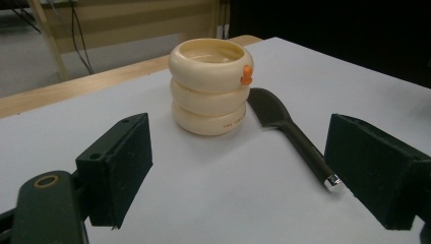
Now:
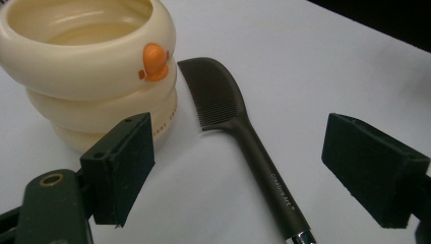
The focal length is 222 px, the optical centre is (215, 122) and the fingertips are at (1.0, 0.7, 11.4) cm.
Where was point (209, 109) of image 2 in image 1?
[265, 115]
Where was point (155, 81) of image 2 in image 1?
[245, 85]
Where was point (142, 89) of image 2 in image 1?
[236, 91]
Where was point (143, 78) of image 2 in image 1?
[241, 82]
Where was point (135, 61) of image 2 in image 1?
[238, 72]
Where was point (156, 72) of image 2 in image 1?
[247, 80]
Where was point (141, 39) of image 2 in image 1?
[242, 63]
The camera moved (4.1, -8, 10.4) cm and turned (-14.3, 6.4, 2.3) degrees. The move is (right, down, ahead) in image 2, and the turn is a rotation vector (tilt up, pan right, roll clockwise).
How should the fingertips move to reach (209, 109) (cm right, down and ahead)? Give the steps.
Match in image 1: (265, 115)
Lens distortion: small
Without the rotation = (265, 115) rotated by (14.3, -6.4, -2.3) degrees = (239, 57)
Shift in y = 57 - 109 = -52 px
Pixels from centre = 57 - 122 = -65 px
Depth = (focal length * move down - pixels from centre * move ahead) / shift = (222 * (-8) - (-65) * 10.4) / (-52) = (-1776 - (-676)) / (-52) = -1100 / (-52) = 21.2 cm
Right of the camera = (x - centre x) * depth / focal length = (209 - 215) * 21.2 / 222 = -0.6 cm
Down from the camera = (y - centre y) * depth / focal length = (109 - 122) * 21.2 / 222 = -1.2 cm
From the fingertips = (right, down, depth) - fingertips = (-0.6, -1.2, 21.2) - (1.0, 0.7, 11.4) = (-1.6, -1.9, 9.8) cm
Would the fingertips close on that exact spot? no
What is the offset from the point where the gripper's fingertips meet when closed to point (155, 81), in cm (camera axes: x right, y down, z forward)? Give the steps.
Match in image 1: (245, 85)
Lens distortion: small
Without the rotation = (245, 85) rotated by (14.3, -6.4, -2.3) degrees = (218, 24)
Shift in x = 218 - 155 = 63 px
Pixels from centre = 218 - 215 = 3 px
Depth = (focal length * move right - pixels from centre * move ahead) / shift = (222 * 4.1 - 3 * 10.4) / 63 = (910.2 - 31.2) / 63 = 879 / 63 = 14.0 cm
Right of the camera = (x - centre x) * depth / focal length = (155 - 215) * 14.0 / 222 = -3.8 cm
Down from the camera = (y - centre y) * depth / focal length = (81 - 122) * 14.0 / 222 = -2.6 cm
From the fingertips = (right, down, depth) - fingertips = (-3.8, -2.6, 14.0) - (1.0, 0.7, 11.4) = (-4.8, -3.3, 2.6) cm
Would the fingertips close on that exact spot? no
